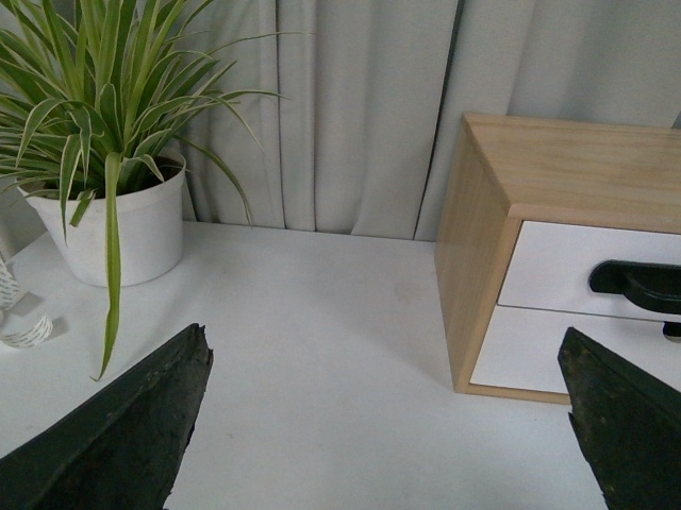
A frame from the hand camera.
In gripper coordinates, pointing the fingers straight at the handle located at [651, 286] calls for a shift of 21.8cm to the right and 10.0cm down.
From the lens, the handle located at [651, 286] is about 30.6cm away.
